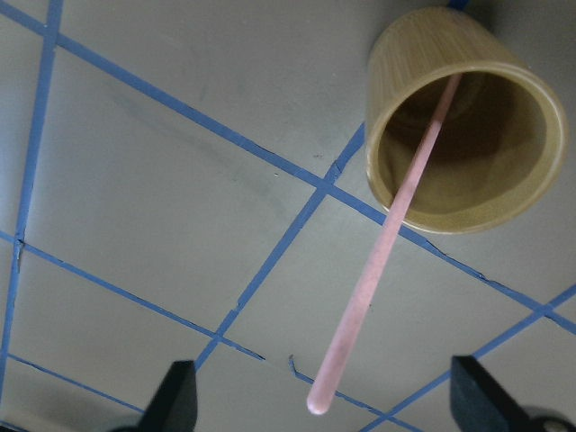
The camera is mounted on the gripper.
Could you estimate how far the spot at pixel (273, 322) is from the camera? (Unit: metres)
It's roughly 0.456 m from the lens.
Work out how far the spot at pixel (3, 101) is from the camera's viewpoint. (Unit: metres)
It's about 0.347 m away.
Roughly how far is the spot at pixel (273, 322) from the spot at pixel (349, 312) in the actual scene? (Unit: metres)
About 0.298 m apart.
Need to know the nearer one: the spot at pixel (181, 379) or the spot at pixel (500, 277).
The nearer one is the spot at pixel (181, 379).
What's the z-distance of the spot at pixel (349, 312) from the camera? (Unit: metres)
Its depth is about 0.172 m.
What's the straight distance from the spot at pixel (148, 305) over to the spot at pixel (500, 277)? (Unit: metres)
My estimate is 0.366 m.
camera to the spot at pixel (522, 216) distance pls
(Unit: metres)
Close to 0.336 m.
